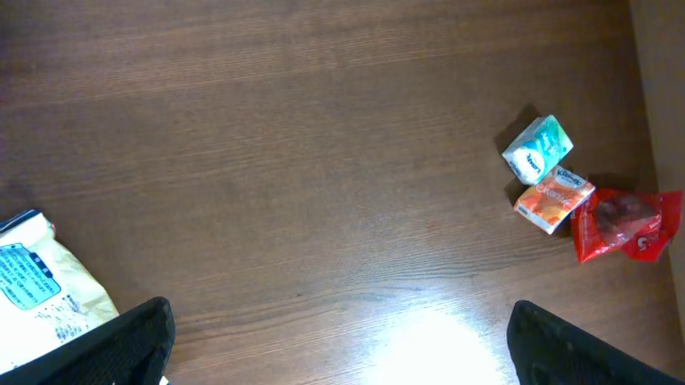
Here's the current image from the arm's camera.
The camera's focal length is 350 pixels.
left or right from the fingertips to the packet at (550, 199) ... right
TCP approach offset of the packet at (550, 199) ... 30 cm
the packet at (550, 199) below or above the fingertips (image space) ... above
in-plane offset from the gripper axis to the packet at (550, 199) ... right: 25 cm, down: 11 cm
